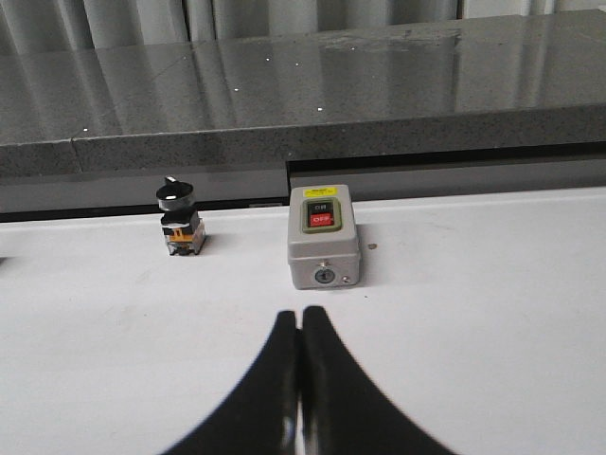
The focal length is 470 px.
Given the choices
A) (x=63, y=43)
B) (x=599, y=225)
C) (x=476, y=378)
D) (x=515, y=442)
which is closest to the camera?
(x=515, y=442)

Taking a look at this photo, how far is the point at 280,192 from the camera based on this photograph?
0.53 meters

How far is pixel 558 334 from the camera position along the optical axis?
0.33m

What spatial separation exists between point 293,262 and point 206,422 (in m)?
0.31

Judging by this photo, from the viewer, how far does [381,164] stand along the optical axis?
1.691 feet

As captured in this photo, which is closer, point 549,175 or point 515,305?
point 515,305

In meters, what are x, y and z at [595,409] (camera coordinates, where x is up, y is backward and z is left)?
(-0.113, -0.275, -0.173)

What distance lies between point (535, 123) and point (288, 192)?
262 mm

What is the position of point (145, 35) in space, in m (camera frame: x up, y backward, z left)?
(0.407, -1.059, 0.348)

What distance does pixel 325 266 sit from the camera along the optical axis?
0.38 m

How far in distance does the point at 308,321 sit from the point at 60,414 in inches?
10.91

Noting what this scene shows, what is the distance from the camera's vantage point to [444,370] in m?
0.31

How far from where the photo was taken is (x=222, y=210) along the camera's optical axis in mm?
530

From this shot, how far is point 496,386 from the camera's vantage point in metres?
0.29

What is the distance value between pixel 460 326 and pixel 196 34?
36.18 inches

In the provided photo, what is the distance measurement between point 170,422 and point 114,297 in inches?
6.02

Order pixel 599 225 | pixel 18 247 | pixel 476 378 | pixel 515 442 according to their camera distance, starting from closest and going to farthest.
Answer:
1. pixel 515 442
2. pixel 476 378
3. pixel 599 225
4. pixel 18 247

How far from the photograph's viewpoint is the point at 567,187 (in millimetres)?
507

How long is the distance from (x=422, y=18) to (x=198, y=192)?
750 mm

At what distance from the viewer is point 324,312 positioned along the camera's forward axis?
0.355ft

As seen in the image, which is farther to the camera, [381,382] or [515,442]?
[381,382]

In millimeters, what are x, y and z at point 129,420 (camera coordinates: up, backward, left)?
(-129, -298, 108)
